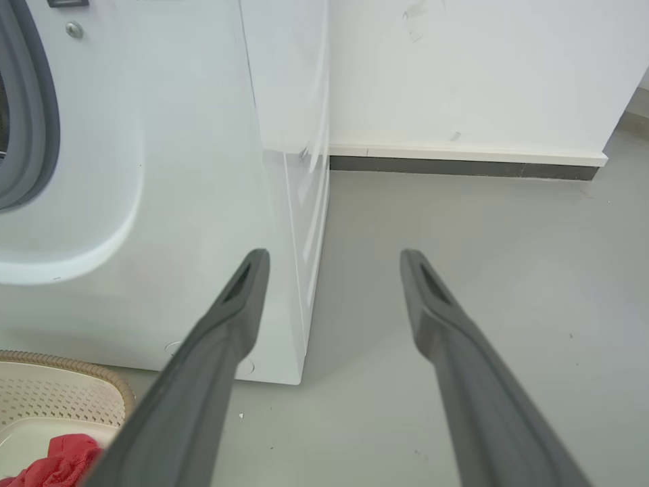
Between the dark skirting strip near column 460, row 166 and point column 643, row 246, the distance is 428 millimeters.
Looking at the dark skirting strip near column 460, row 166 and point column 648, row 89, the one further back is point column 648, row 89.
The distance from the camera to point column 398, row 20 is 647 millimeters.
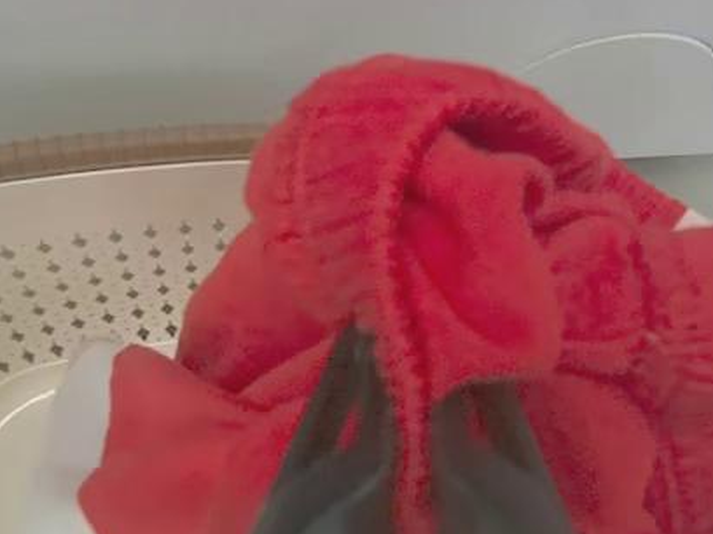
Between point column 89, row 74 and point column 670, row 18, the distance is 226 millimeters.
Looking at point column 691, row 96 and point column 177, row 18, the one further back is point column 691, row 96.
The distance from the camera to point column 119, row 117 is 360 millimeters.
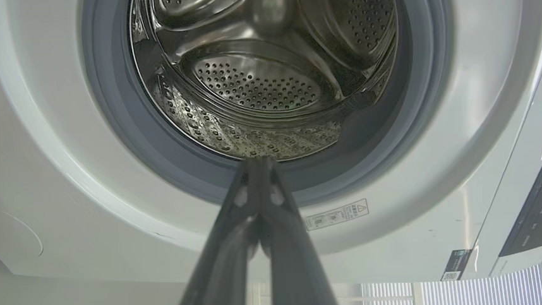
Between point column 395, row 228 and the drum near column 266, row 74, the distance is 455 millimeters.
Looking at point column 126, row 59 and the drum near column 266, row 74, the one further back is the drum near column 266, row 74.
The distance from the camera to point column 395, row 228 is 380 millimeters.
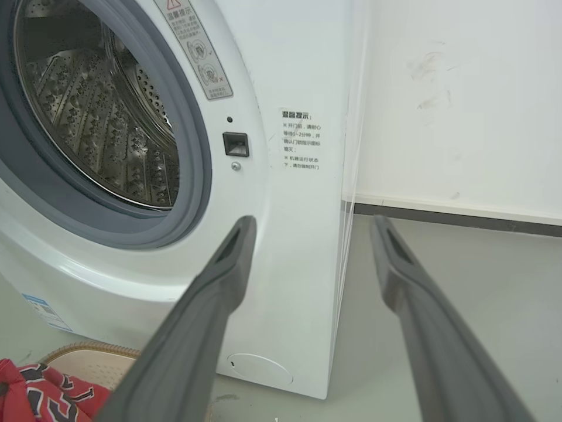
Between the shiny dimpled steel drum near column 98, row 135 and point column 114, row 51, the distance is 194 millimeters.
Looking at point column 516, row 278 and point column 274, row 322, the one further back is point column 516, row 278.
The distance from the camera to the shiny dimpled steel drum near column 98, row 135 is 642 millimeters.
